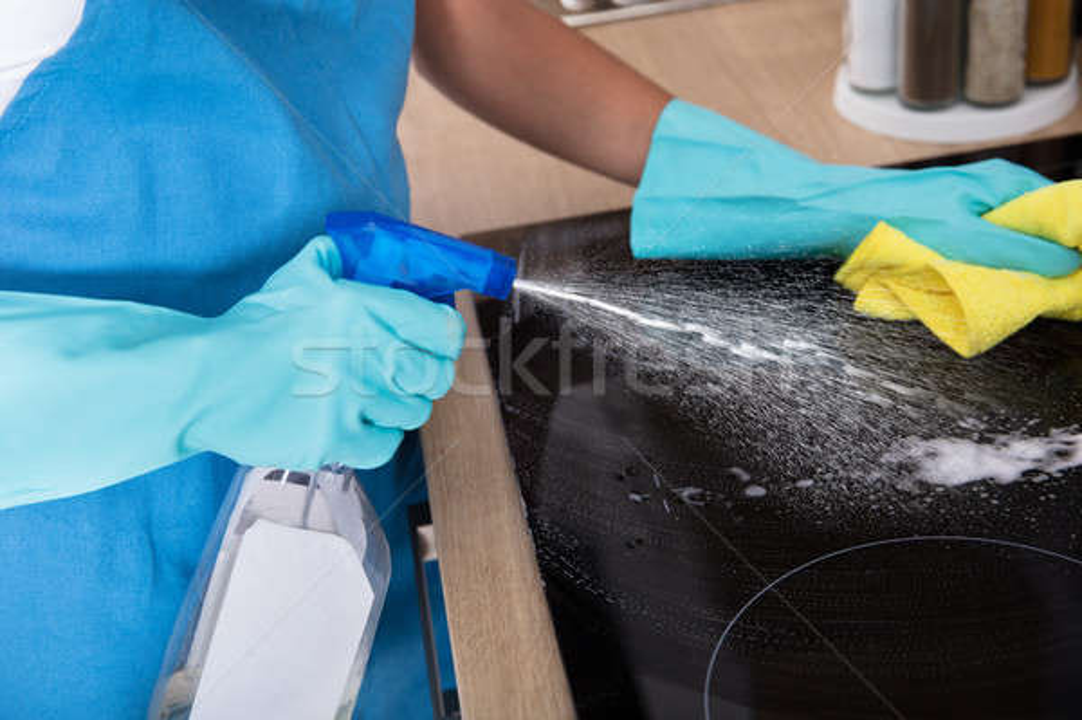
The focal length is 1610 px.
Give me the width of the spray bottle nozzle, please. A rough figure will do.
~31 millimeters

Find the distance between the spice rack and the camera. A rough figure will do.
~1164 millimeters

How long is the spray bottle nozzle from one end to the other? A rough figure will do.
~96 millimeters

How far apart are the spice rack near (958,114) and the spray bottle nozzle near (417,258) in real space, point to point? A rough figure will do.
~530 millimeters

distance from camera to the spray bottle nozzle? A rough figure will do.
~799 millimeters

